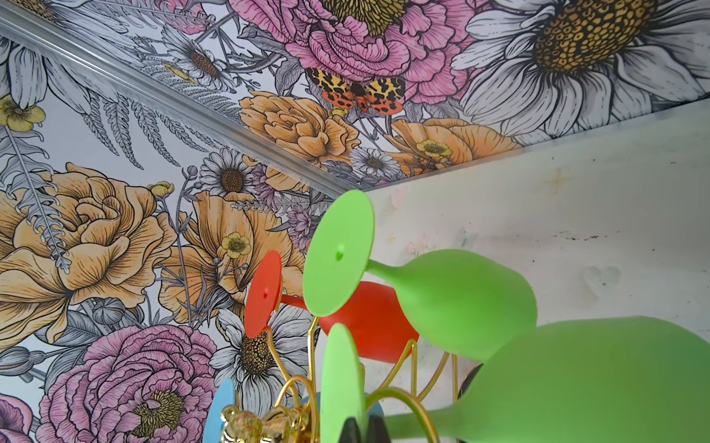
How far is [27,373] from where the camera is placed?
1.784ft

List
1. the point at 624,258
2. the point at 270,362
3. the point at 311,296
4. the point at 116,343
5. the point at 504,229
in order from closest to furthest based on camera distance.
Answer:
the point at 311,296, the point at 624,258, the point at 504,229, the point at 116,343, the point at 270,362

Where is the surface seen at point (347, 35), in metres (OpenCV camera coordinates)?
(-0.009, -0.212, 0.409)

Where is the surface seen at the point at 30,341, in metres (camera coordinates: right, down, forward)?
(-0.582, 0.203, 0.550)

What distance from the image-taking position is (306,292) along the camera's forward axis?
0.199 meters

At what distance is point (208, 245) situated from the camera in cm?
71.4

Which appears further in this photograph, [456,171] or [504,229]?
[456,171]

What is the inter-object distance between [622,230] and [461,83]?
9.81 inches

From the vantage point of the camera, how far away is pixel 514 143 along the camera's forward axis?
49.2 cm

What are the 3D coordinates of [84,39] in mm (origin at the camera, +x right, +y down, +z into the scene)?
(-480, -300, 604)

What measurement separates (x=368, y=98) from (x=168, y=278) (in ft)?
1.773

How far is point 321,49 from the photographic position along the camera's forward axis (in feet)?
1.463

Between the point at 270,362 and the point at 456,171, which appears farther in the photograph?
the point at 270,362

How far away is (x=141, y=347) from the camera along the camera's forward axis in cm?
63.3

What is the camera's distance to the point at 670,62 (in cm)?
30.8

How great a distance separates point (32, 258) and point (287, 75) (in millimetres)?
545

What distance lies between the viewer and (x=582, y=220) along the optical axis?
0.361 m

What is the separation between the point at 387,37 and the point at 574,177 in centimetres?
28.3

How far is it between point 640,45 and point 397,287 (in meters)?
0.326

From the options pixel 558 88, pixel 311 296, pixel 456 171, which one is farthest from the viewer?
pixel 456 171

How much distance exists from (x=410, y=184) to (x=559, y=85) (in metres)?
0.331

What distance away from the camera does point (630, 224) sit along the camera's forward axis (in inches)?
12.64

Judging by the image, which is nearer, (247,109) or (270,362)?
(247,109)
